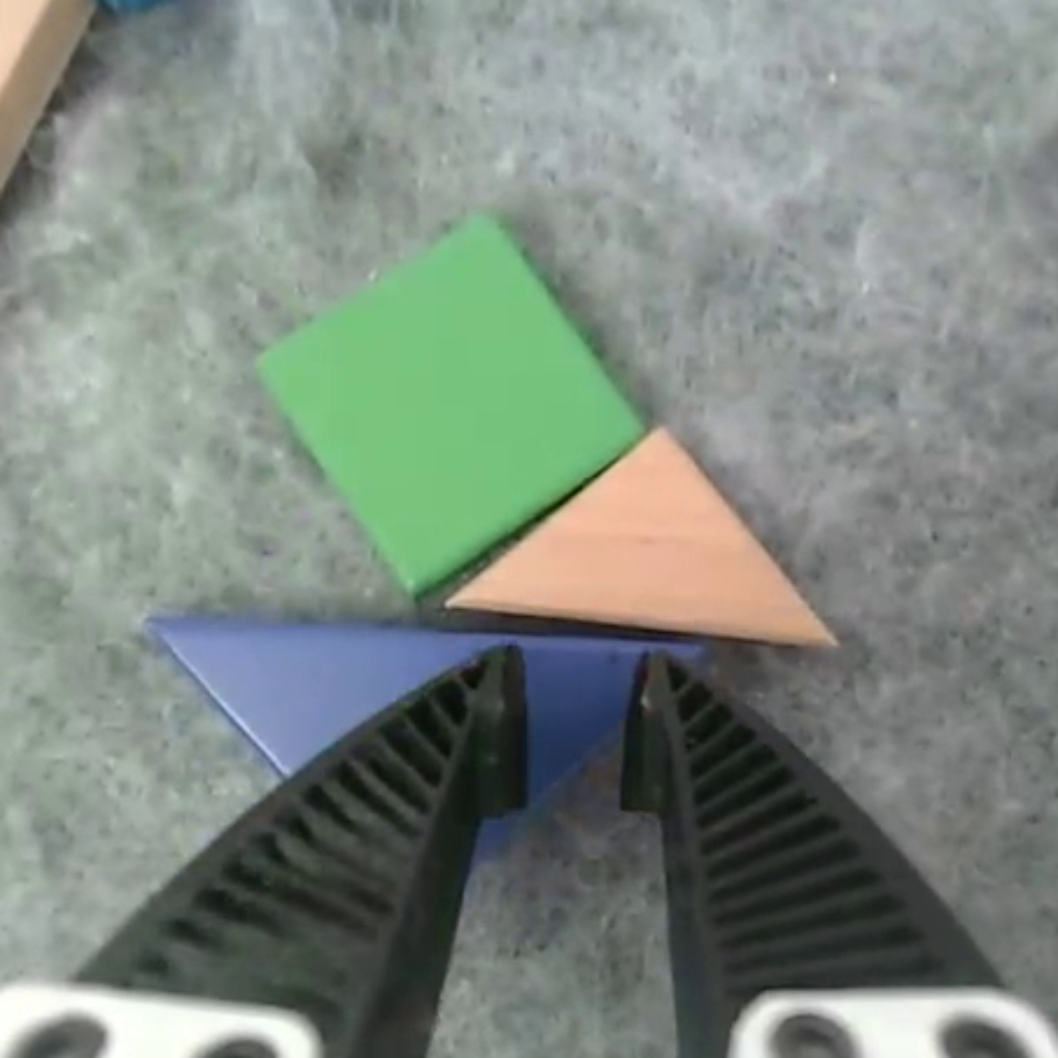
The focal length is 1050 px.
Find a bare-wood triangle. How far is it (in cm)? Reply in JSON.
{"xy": [642, 558], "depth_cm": 13.0}
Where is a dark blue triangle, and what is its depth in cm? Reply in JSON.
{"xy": [339, 686], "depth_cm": 12.7}
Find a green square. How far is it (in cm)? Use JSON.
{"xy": [453, 397], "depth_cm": 13.1}
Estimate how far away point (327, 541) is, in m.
0.14
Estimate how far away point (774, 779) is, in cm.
10.5
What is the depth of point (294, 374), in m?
0.13
